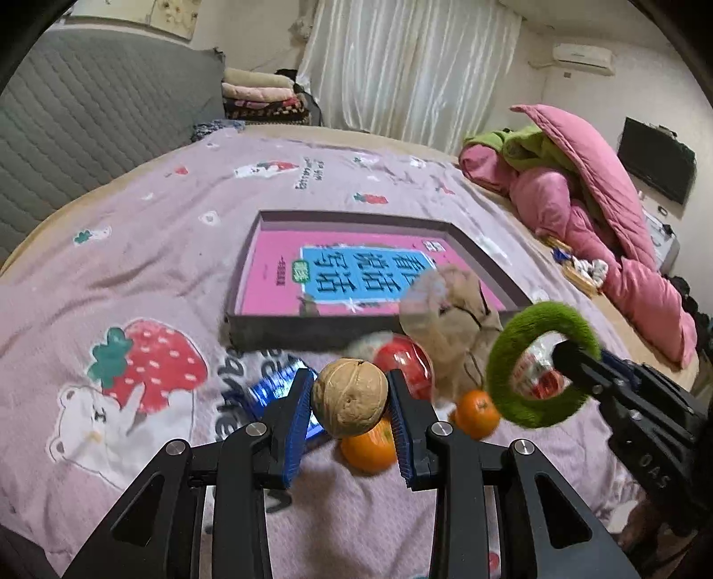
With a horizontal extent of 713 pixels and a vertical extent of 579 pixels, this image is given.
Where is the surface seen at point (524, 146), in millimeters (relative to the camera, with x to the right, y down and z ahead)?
(609, -560, 710)

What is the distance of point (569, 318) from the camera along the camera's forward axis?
0.11 m

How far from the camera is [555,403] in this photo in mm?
119

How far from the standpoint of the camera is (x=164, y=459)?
5.6 centimetres

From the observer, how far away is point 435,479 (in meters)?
0.06

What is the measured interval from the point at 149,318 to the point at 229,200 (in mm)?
288

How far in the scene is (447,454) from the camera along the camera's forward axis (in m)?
0.07

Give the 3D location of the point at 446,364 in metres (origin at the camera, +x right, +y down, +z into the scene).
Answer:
(0.067, 0.043, 0.186)

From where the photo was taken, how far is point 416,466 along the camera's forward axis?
66 millimetres

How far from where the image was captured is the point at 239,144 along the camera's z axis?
2.439 feet

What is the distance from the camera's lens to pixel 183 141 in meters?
0.91

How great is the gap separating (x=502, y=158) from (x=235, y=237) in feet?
3.35

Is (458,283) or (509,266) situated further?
(509,266)

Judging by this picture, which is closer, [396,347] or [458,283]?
[396,347]

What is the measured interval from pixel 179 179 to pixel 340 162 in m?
0.44

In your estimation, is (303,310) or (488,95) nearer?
(303,310)

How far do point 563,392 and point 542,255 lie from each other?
49.3cm

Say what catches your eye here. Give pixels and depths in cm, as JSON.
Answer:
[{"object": "red packaged snack", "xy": [537, 372], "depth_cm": 18.3}, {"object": "bedspread", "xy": [147, 249], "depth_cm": 27.6}]
